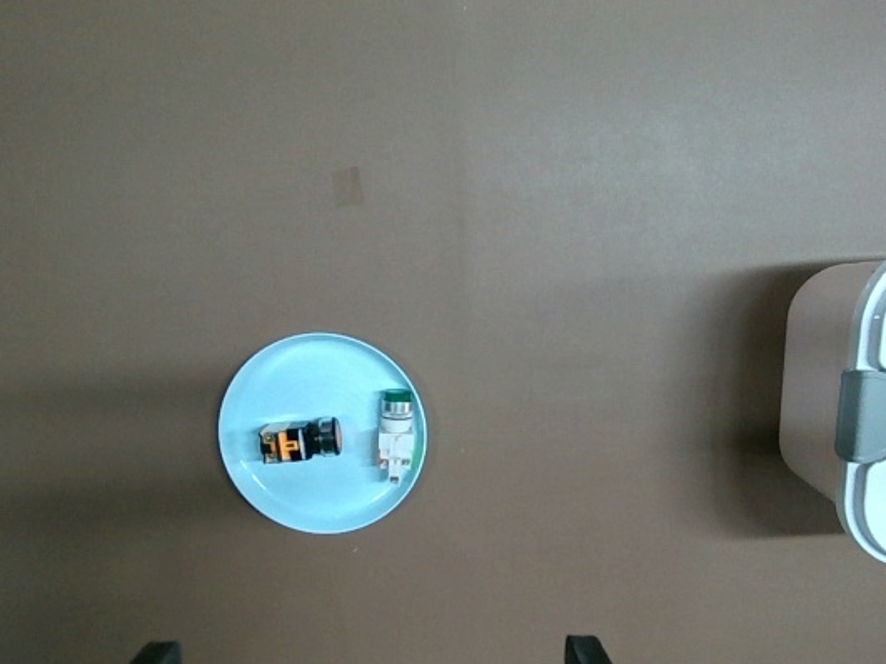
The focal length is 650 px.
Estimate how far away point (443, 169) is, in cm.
54.3
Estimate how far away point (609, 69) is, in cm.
52.8
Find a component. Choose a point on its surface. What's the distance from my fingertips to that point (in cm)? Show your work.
Where the fingertips would meet: pixel (378, 651), depth ≈ 16.4 cm
Component: pixel (286, 441), depth ≈ 56.2 cm
Forward = object depth - fingertip depth = 56.2 - 16.4 = 39.8 cm
Right of the fingertips ≈ -10.5 cm
Down from the fingertips ≈ -3.3 cm
Straight-line distance = √(forward² + right² + down²) = √(39.8² + (-10.5)² + (-3.3)²) = 41.3 cm
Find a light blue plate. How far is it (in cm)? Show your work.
Location: (307, 376)
Edge pixels: (219, 432), (426, 432)
Size in the image = 426 - 219 = 207 px
Actual size ≈ 18.6 cm
Distance from the camera = focal length · actual size / size in the image = 650 · 18.6 / 207 = 58.4 cm
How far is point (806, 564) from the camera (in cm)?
62.7
